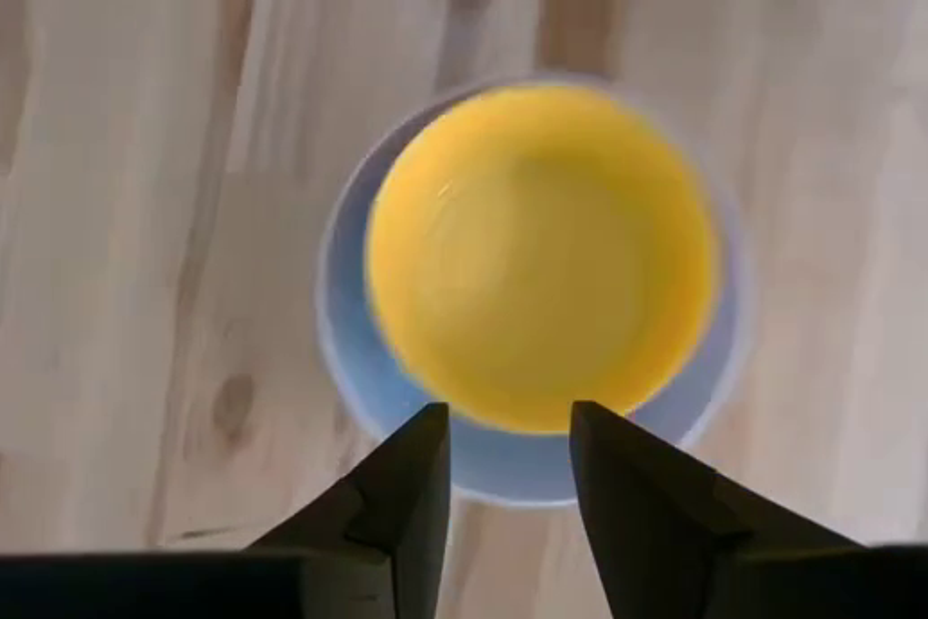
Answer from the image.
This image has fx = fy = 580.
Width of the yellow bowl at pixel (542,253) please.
11.7 centimetres or so.
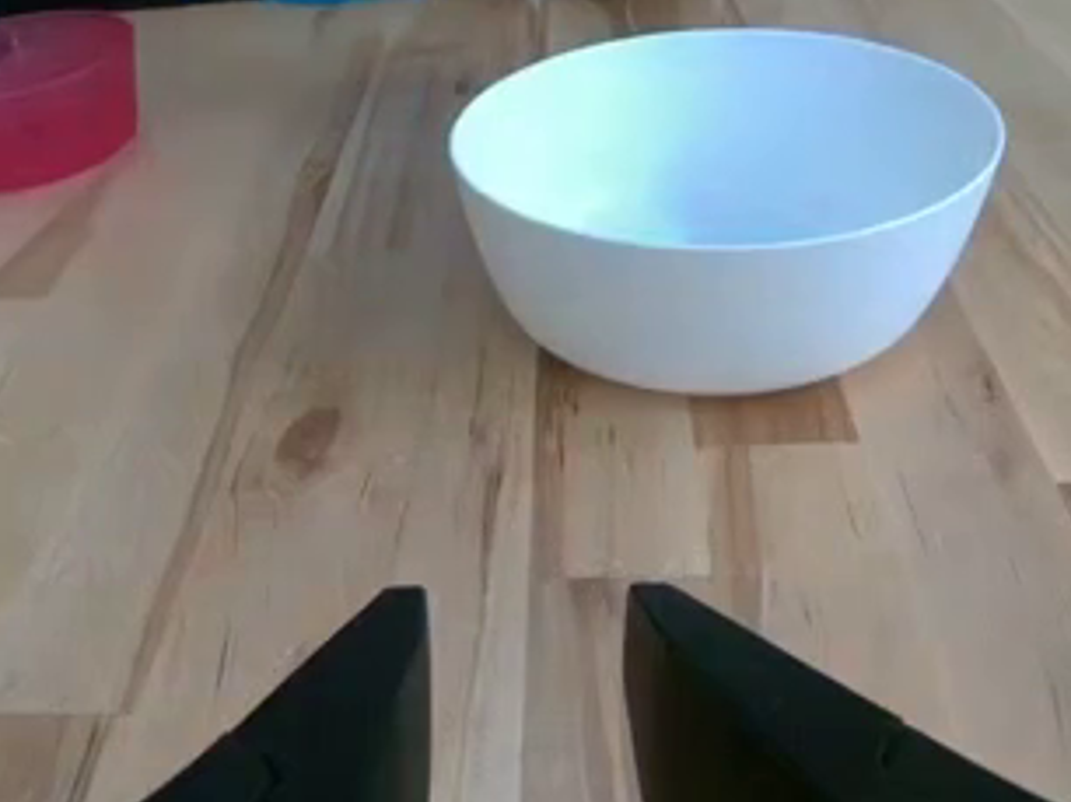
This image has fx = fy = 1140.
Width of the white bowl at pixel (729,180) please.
13.5 centimetres or so.
